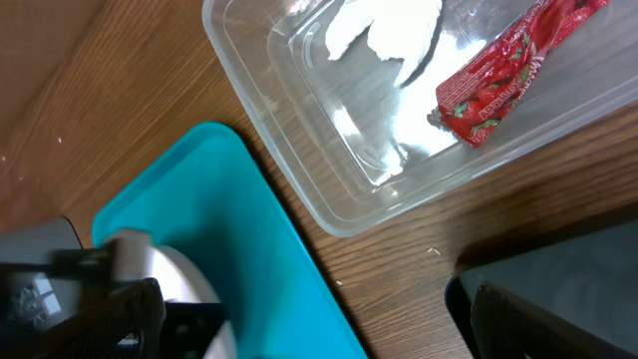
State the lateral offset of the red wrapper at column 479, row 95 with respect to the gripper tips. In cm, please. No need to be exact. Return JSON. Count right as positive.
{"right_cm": 11}
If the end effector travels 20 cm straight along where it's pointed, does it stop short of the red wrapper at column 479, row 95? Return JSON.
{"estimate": false}
